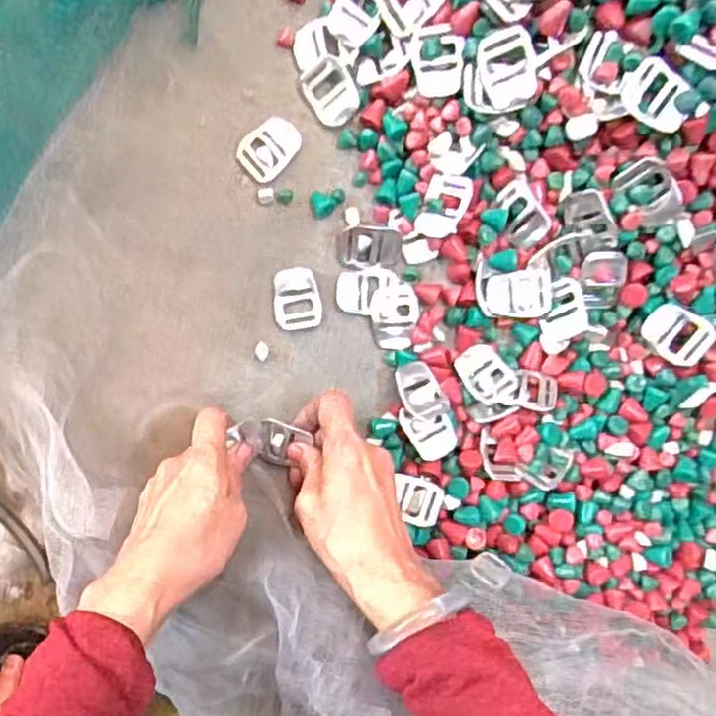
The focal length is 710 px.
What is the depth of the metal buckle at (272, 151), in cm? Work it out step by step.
Endpoints: (244, 172), (294, 125)
Real span ~ 4.4 cm
Span in the image = sqrt((294 - 244)**2 + (172 - 125)**2) = 69 px
Distance = focal length * real span / span in the image = 710 * 4.4 / 69 = 45.3 cm
